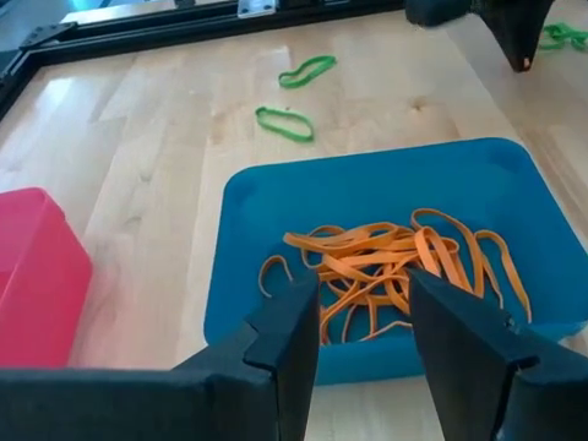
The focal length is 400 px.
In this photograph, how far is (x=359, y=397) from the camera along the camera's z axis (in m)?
0.217

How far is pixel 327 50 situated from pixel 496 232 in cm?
31.8

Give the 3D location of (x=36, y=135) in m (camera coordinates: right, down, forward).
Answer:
(-0.277, -0.092, 0.455)

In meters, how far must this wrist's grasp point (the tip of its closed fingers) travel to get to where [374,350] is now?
0.079

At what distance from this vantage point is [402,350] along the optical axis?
7.02 inches

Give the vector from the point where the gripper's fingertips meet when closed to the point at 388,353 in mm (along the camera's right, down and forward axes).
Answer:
(23, 41, 71)

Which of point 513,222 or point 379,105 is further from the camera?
point 379,105

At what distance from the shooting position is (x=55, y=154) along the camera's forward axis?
424 mm

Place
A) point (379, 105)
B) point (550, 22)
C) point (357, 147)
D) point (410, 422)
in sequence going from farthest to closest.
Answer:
point (550, 22), point (379, 105), point (357, 147), point (410, 422)

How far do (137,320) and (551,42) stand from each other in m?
0.490

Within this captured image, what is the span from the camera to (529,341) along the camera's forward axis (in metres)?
0.062

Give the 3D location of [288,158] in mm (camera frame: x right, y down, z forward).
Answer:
(-4, -55, 361)

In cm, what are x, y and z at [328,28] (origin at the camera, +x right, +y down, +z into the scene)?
(4.6, -25.0, 51.8)

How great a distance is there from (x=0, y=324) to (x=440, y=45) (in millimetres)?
470

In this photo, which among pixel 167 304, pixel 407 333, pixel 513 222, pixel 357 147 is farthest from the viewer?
pixel 357 147

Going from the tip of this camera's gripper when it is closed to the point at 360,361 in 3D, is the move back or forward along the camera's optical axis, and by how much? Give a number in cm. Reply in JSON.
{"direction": "forward", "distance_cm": 7.9}

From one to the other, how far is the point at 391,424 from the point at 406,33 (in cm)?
44.5

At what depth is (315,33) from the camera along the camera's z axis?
0.513 metres

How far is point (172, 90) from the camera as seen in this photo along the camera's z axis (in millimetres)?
476

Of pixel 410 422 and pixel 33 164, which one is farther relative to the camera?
pixel 33 164

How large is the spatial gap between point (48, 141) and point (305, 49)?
30.5 cm

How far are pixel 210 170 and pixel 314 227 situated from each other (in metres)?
0.134

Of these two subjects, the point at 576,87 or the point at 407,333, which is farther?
the point at 576,87

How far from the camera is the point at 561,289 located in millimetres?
194

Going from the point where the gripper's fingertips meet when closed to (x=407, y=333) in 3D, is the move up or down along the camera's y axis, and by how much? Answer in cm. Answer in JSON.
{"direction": "down", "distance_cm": 4.7}

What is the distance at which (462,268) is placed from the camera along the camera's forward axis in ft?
0.791

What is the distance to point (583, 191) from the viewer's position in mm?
279
